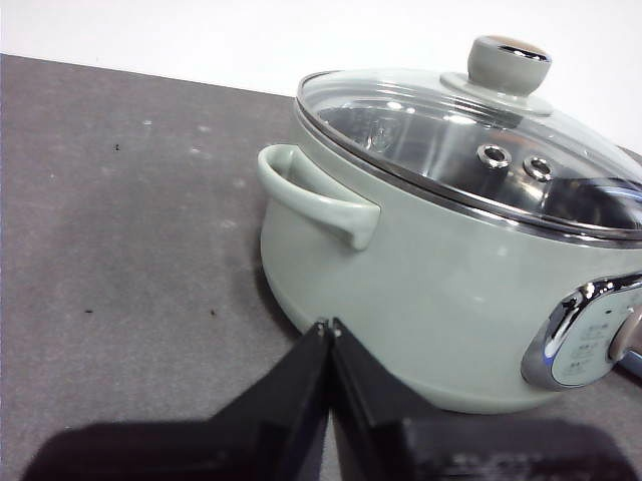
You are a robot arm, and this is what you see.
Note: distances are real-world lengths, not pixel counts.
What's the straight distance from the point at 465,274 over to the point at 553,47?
The distance is about 33.6 inches.
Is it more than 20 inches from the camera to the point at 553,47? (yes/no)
yes
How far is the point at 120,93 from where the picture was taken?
That's 23.6 inches.
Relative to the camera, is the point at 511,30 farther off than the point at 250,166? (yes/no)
yes
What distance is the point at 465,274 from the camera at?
Maybe 8.4 inches.
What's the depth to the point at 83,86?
It's 23.3 inches away.
